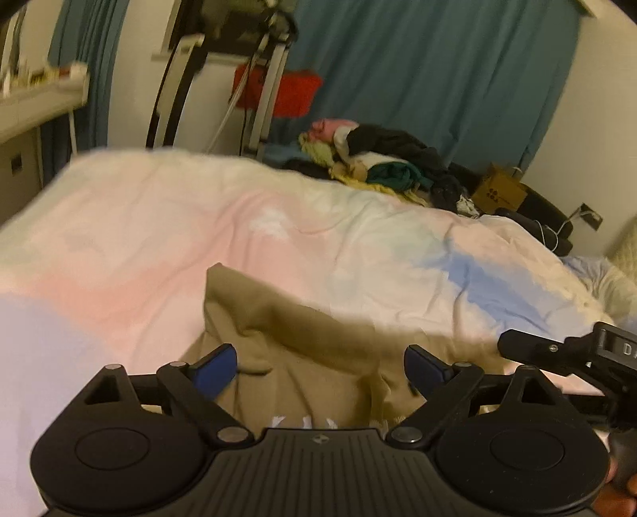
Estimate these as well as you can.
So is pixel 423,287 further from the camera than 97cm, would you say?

no

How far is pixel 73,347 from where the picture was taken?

17.8cm

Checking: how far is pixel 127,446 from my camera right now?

4.9cm

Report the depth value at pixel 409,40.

109.6cm

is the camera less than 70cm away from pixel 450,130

no

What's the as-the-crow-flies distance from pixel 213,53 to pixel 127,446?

170.8cm

